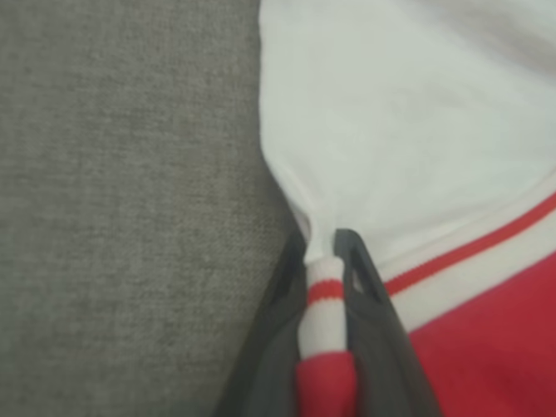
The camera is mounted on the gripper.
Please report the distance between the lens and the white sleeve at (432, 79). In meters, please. The camera is 0.12 meters from the white sleeve at (432, 79).
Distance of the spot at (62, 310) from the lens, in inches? About 3 inches from the camera.
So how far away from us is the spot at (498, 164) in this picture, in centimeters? It's roughly 11 centimeters from the lens.
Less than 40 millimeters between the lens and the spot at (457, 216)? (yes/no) No.
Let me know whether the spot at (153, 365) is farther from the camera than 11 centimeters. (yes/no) No.
